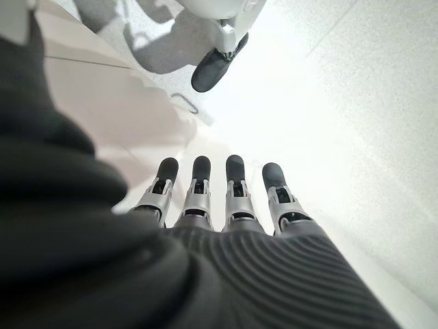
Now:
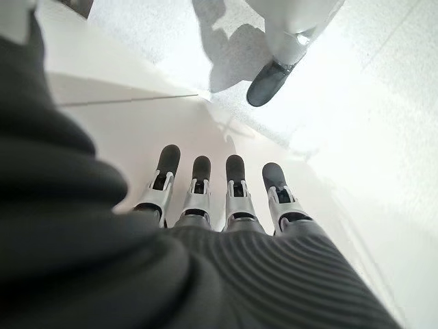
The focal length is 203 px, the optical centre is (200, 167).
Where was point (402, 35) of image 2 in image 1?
[330, 41]
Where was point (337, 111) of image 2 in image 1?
[270, 105]
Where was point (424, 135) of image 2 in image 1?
[338, 132]
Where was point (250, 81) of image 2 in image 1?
[194, 66]
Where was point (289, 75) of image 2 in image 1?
[232, 62]
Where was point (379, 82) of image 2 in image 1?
[306, 82]
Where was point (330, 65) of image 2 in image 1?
[268, 61]
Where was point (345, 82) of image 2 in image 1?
[279, 79]
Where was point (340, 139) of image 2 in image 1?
[272, 131]
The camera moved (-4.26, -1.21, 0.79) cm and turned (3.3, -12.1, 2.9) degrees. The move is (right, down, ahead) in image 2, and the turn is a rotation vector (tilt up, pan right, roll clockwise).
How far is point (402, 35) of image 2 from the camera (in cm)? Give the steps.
Same point in image 1: (330, 41)
Lens distortion: too large to triangulate
Depth by eye ≈ 43.4 cm
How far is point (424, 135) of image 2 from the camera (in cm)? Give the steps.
Same point in image 1: (338, 132)
Lens distortion: too large to triangulate
Depth by eye ≈ 48.3 cm
